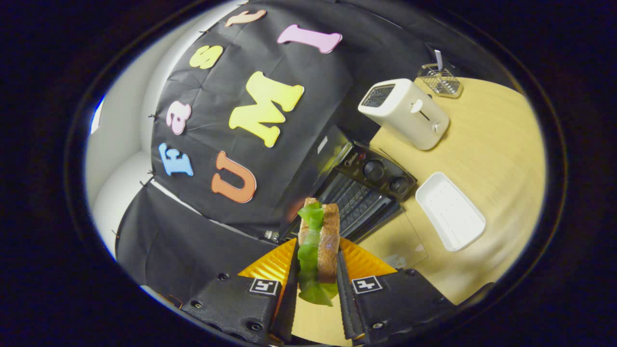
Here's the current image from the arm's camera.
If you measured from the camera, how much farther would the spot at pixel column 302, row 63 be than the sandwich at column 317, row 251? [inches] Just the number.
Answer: 15
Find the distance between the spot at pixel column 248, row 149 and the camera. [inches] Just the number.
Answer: 29
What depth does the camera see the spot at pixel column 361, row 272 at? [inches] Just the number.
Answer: 3
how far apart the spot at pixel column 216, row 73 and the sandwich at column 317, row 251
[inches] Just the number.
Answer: 37
